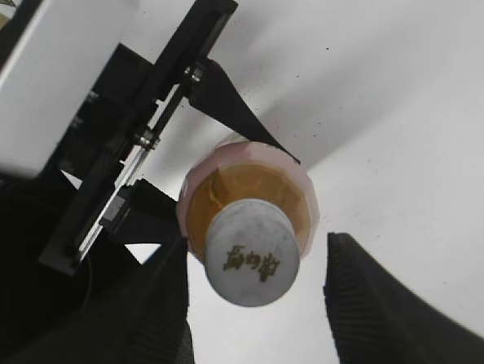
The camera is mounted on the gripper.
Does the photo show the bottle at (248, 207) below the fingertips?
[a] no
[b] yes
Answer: [a] no
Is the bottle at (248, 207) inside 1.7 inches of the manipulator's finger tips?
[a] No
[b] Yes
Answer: [b] Yes
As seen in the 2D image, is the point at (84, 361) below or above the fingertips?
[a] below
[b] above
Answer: [a] below
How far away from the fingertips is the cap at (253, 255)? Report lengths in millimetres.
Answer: 11 millimetres.
